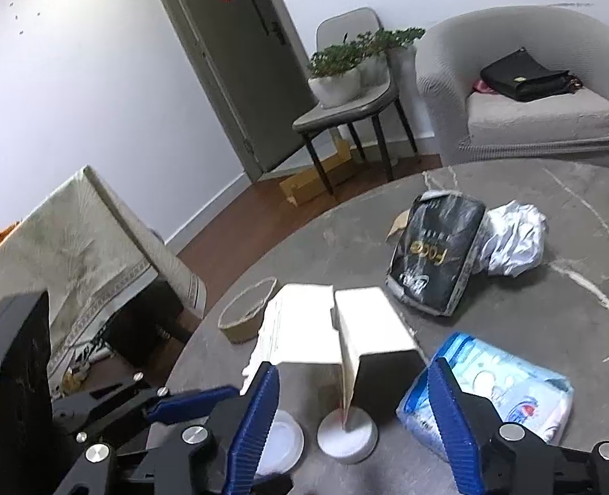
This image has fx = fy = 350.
Question: Distance of the white cap located at 348,438 from the lens in cm? Reply in plain English.
Answer: Somewhere near 15 cm.

Question: Distance of the spot at pixel 171,219 from the lens in cm? Reply in plain English.
Answer: Somewhere near 208 cm.

Question: Distance of the plant located at 336,63 from the lens in cm? Reply in plain English.
Answer: Somewhere near 119 cm.

Question: Distance of the black bag located at 436,256 from the lens in cm? Reply in plain English.
Answer: Somewhere near 20 cm.

Question: Distance of the grey armchair located at 543,121 from the lens in cm? Reply in plain English.
Answer: Somewhere near 74 cm.

Question: Distance of the cloth-covered table located at 70,256 from the lens in cm? Reply in plain English.
Answer: Somewhere near 59 cm.

Question: What is the distance between the camera and the foil ball located at 516,234 in cm? Reply in plain English.
Answer: Approximately 18 cm.

